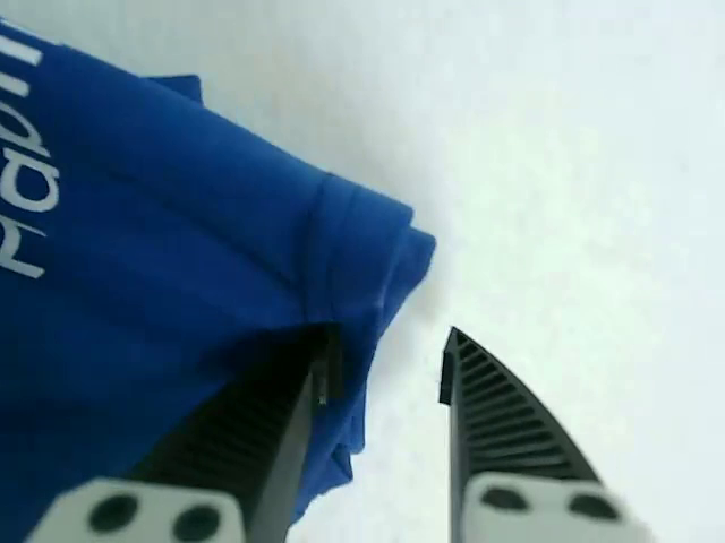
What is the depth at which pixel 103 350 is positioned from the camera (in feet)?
0.428

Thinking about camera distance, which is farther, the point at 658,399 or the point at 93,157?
the point at 658,399

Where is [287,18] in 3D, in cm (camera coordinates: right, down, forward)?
(-1.6, -5.8, 12.2)

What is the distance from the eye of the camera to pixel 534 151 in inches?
5.11

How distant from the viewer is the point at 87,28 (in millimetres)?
121

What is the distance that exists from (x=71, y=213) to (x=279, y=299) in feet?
0.172

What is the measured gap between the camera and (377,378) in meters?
0.143

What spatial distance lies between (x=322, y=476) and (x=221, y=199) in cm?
8.3

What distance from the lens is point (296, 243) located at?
124 mm

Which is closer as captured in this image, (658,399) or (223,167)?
(223,167)

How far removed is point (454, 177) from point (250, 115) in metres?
0.053

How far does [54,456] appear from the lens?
5.34 inches

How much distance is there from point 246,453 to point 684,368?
125 mm

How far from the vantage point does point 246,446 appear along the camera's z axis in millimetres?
90

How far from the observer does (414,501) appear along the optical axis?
153 mm

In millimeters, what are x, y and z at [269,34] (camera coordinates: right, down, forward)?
(-21, -55, 122)

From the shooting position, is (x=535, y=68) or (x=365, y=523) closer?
(x=535, y=68)

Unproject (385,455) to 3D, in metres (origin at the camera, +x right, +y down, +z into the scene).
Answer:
(0.008, 0.055, 0.149)

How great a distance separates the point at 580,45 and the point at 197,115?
0.091m

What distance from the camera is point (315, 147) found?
0.421 ft

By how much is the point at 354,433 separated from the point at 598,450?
0.072 m
